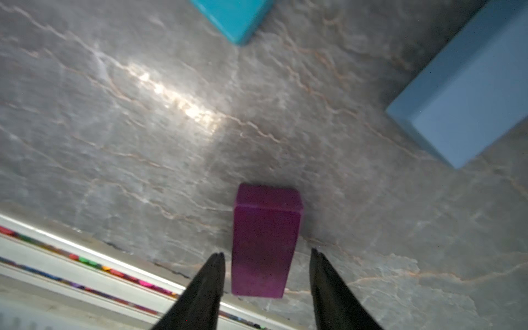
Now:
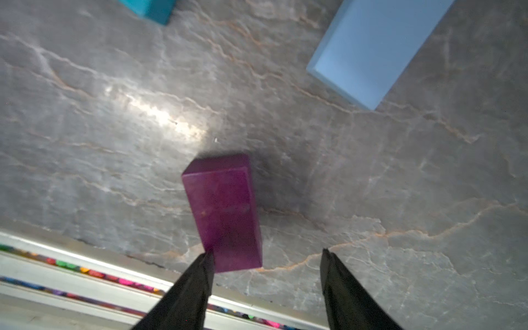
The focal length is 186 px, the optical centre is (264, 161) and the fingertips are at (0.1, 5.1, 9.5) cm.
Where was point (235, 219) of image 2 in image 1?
[274, 253]
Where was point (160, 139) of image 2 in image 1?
[212, 159]
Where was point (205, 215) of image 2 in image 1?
[245, 244]
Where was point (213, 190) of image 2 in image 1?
[261, 225]
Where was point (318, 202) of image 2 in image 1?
[360, 238]
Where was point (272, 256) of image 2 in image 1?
[299, 280]
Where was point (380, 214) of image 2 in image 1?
[418, 255]
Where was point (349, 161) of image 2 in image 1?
[402, 204]
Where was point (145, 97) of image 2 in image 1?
[205, 117]
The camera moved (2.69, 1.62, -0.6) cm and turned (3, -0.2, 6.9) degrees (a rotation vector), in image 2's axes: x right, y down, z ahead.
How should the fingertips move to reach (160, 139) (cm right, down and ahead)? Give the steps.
In image 1: (212, 159)
Lens distortion: small
Without the rotation = (212, 159) rotated by (-3, 0.2, -6.9) degrees = (213, 175)
Parallax in x = 213 - 160 = 53 px
Pixels from centre = 213 - 264 = -51 px
Depth = (focal length × move right - pixels from centre × move ahead) / parallax = (186 × 2.69 - (-51) × (-0.6)) / 53 = (500.34 - 30.6) / 53 = 469.74 / 53 = 8.9 cm
Right of the camera = (x - centre x) × depth / focal length = (160 - 264) × 8.9 / 186 = -5.0 cm
Down from the camera = (y - centre y) × depth / focal length = (139 - 161) × 8.9 / 186 = -1.1 cm
From the fingertips = (right, down, depth) - fingertips = (-5.0, -1.1, 8.9) - (0.1, 5.1, 9.5) = (-5.1, -6.2, -0.6) cm
Between the fingers? no
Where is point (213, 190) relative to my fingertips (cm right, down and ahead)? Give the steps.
In image 1: (261, 225)
Lens distortion: small
Without the rotation = (261, 225) rotated by (-3, 0.2, -6.9) degrees = (270, 236)
Parallax in x = 270 - 213 = 57 px
Pixels from centre = 270 - 264 = 6 px
Depth = (focal length × move right - pixels from centre × move ahead) / parallax = (186 × 2.69 - 6 × (-0.6)) / 57 = (500.34 - (-3.6)) / 57 = 503.94 / 57 = 8.8 cm
Right of the camera = (x - centre x) × depth / focal length = (213 - 264) × 8.8 / 186 = -2.4 cm
Down from the camera = (y - centre y) × depth / focal length = (190 - 161) × 8.8 / 186 = 1.4 cm
From the fingertips = (right, down, depth) - fingertips = (-2.4, 1.4, 8.8) - (0.1, 5.1, 9.5) = (-2.5, -3.7, -0.7) cm
Between the fingers? no
